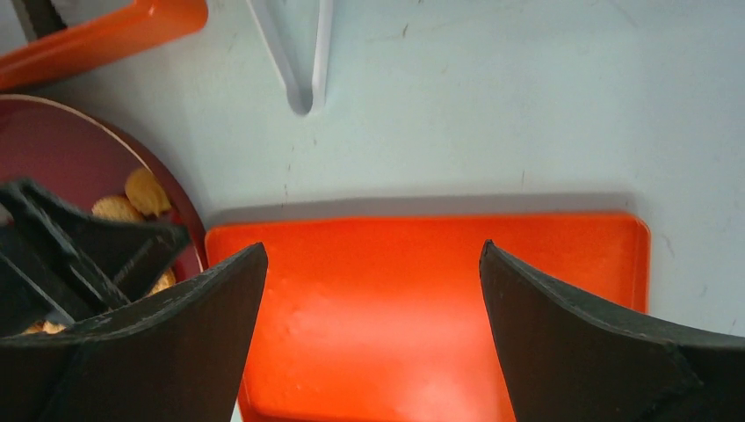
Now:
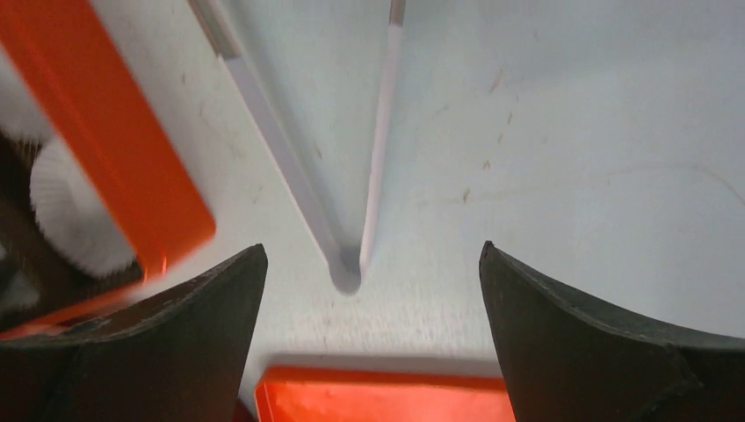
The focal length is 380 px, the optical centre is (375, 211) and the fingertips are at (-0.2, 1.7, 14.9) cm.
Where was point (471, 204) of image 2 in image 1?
[409, 38]
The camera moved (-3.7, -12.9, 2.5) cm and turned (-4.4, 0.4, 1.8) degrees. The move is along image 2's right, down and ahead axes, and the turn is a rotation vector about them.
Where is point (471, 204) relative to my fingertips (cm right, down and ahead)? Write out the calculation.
In image 1: (409, 38)
Lens distortion: small
Without the rotation = (409, 38) rotated by (4.4, -0.4, -1.8) degrees = (401, 1)
Shift in y = 1 - 204 = -203 px
Pixels from centre = 1 - 211 = -210 px
Depth = (focal length · move down - pixels from centre · move ahead) / shift = (380 · (-12.9) - (-210) · 2.5) / (-203) = (-4902 - (-525)) / (-203) = -4377 / (-203) = 21.6 cm
Right of the camera = (x - centre x) · depth / focal length = (471 - 375) · 21.6 / 380 = 5.5 cm
Down from the camera = (y - centre y) · depth / focal length = (204 - 211) · 21.6 / 380 = -0.4 cm
From the fingertips = (right, down, depth) - fingertips = (5.5, -0.4, 21.6) - (-0.2, 1.7, 14.9) = (5.7, -2.1, 6.7) cm
Between the fingers? no
